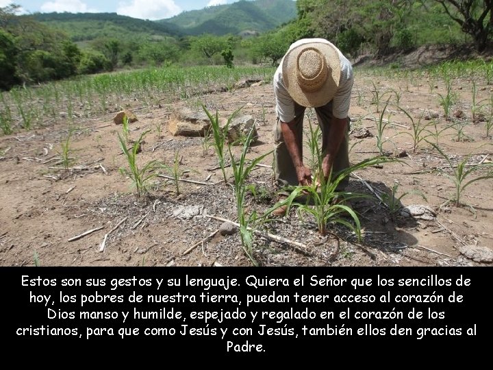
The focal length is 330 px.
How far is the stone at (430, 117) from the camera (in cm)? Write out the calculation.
Endpoints: (423, 117), (439, 114)
Real size ~ 19.4 cm
Size in pixels = sqrt((439 - 423)**2 + (117 - 114)**2) = 16 px
Distance = focal length * real size / size in pixels = 330 * 19.4 / 16 = 400.1 cm
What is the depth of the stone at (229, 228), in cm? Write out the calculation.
Endpoints: (218, 228), (237, 228)
Real size ~ 11.4 cm
Size in pixels = 237 - 218 = 19 px
Distance = focal length * real size / size in pixels = 330 * 11.4 / 19 = 198.0 cm
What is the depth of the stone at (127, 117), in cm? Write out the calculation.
Endpoints: (113, 120), (136, 117)
Real size ~ 34.2 cm
Size in pixels = sqrt((136 - 113)**2 + (120 - 117)**2) = 23 px
Distance = focal length * real size / size in pixels = 330 * 34.2 / 23 = 490.7 cm
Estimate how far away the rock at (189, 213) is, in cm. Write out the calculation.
Endpoints: (172, 212), (201, 212)
Real size ~ 20.3 cm
Size in pixels = 201 - 172 = 29 px
Distance = focal length * real size / size in pixels = 330 * 20.3 / 29 = 231.0 cm
